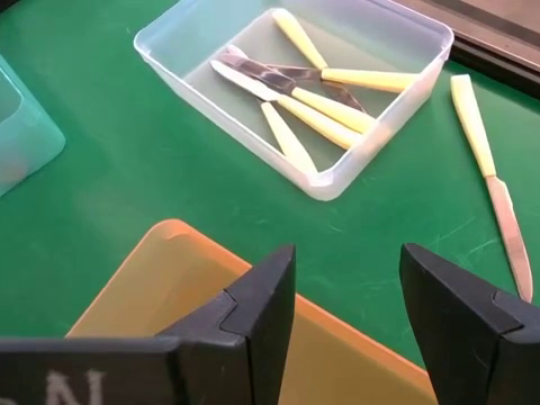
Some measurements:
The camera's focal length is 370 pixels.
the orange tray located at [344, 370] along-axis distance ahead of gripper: 113mm
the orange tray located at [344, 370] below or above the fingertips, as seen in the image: below
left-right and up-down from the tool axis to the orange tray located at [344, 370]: 6mm to the right, 154mm down
